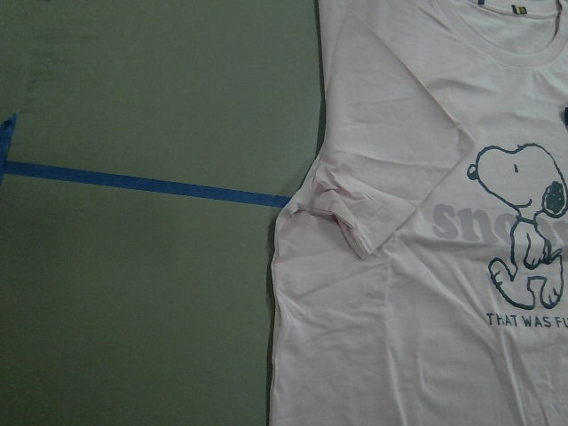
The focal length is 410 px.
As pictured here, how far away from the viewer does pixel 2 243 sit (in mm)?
290

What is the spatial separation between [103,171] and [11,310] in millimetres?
115

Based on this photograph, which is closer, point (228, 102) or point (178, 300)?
point (178, 300)

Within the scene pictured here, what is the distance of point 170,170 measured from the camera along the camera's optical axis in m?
0.331

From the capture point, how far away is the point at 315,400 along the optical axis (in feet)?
1.045

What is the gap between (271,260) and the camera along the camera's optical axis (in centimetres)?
33.5

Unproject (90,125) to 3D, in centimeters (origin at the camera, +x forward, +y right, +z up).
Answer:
(32.3, -15.2, 7.0)

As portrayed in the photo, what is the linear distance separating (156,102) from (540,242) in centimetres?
37.8

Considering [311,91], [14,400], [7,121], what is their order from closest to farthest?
[14,400], [7,121], [311,91]

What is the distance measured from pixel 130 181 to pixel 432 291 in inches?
10.63

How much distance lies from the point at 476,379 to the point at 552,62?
36.0cm

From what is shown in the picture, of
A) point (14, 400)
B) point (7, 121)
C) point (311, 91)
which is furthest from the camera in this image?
point (311, 91)

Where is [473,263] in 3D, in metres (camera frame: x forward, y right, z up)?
(0.380, 0.174, -0.044)

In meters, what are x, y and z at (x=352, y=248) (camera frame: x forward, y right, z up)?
(0.353, 0.058, -0.029)

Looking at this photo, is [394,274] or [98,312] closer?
[98,312]

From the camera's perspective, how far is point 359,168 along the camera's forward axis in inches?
14.53

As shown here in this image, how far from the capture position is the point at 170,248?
12.52 inches

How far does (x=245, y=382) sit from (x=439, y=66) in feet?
1.164

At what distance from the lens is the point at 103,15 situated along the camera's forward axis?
345 millimetres

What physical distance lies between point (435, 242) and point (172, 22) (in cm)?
30.3

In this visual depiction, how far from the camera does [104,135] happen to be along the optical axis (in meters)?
0.324

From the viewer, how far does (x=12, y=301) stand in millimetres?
284

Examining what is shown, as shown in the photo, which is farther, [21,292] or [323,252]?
[323,252]
